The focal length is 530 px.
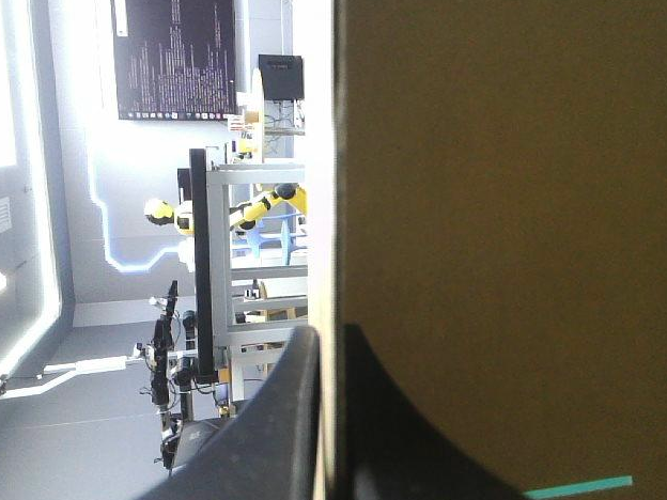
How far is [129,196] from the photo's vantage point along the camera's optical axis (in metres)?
4.965

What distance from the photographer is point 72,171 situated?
4829 mm

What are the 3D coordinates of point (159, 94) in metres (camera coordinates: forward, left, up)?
(4.753, 1.580, 1.418)

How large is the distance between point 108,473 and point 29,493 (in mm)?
463

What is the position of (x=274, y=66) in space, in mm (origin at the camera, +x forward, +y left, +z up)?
(3660, 416, 1290)

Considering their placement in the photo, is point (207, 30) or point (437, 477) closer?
point (437, 477)

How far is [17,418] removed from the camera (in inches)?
156.52

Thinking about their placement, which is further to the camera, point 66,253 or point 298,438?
point 66,253

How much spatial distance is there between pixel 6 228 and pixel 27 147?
71.1 cm

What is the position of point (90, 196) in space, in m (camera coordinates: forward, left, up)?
(4.911, 2.264, 0.506)

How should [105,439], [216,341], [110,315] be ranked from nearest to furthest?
[216,341] → [105,439] → [110,315]

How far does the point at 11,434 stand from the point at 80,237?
184.5cm

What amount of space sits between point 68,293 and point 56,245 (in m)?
0.505

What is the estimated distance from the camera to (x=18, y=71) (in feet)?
14.221

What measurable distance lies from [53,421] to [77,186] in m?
2.086

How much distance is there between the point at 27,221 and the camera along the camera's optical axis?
4.569 m

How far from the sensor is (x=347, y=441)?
3.06 inches

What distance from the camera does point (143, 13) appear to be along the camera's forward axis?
454.8 cm

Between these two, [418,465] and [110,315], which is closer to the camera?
[418,465]

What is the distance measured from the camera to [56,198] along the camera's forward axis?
4767 millimetres

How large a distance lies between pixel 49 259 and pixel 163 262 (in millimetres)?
975

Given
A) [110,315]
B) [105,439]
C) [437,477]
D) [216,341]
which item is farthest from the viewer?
[110,315]

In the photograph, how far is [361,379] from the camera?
0.302 ft
